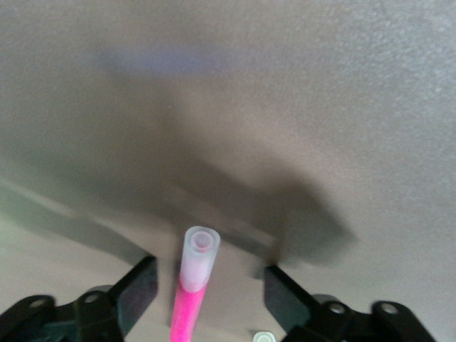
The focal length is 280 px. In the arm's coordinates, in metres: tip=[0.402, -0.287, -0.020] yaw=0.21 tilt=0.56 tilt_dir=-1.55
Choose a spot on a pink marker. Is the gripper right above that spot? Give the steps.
Pink marker: pixel (192, 292)
Where the gripper would land: (212, 278)
Gap right in the image: about -0.007 m
Gap up in the image: about 0.015 m, after correcting for the viewing angle (in raw pixels, the point is below the landing spot)
Image right, in the arm's axes = (cos(yaw), sin(yaw)) = (cos(0.21), sin(0.21)) = (0.978, 0.208)
Image up, in the arm's axes = (-sin(yaw), cos(yaw)) = (-0.208, 0.978)
Move = gap right * image right + gap up * image up = -0.007 * (0.978, 0.208) + 0.015 * (-0.208, 0.978) = (-0.010, 0.013) m
Goal = tip + move = (0.402, -0.287) + (-0.010, 0.013) = (0.392, -0.274) m
Distance to move = sqrt((-0.010)^2 + 0.013^2) = 0.016 m
Lined up (within 0.02 m)? 0.016 < 0.02, so yes
